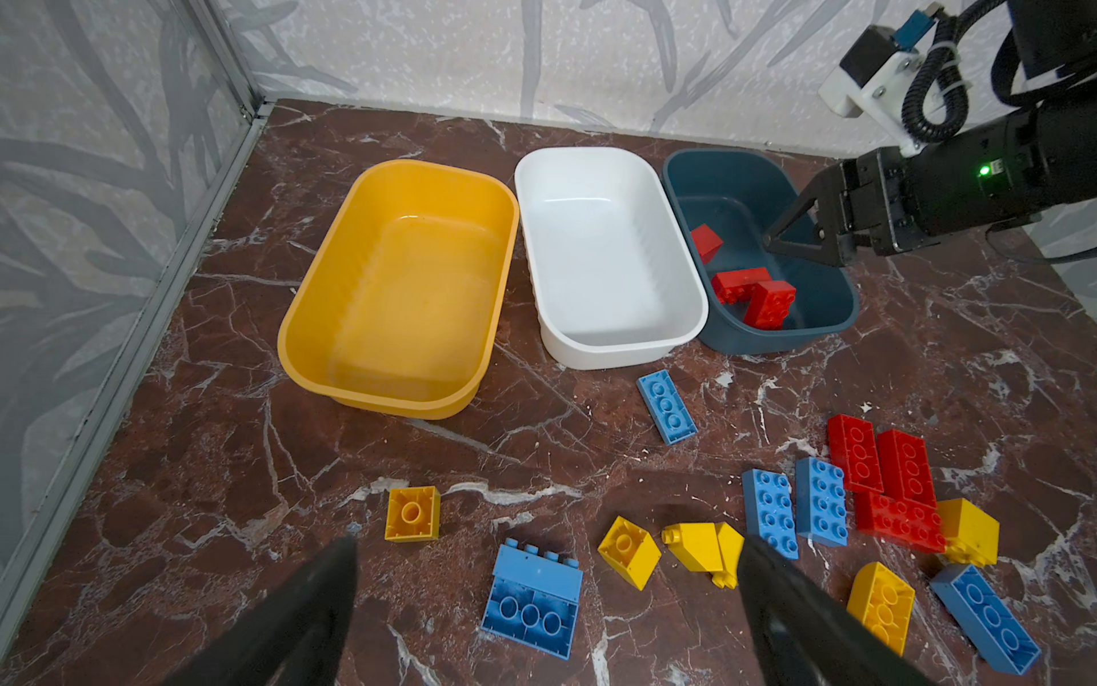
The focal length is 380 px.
[request] To push the big blue brick at pixel column 820, row 494 off the farther of the photo's left and right edges, which side of it do I poke, left or right?
[reply] Right.
[request] Sliding the red lego at pixel column 851, row 434 straight sideways out of the frame, which way is the longer trip, left or right?
[reply] Left.
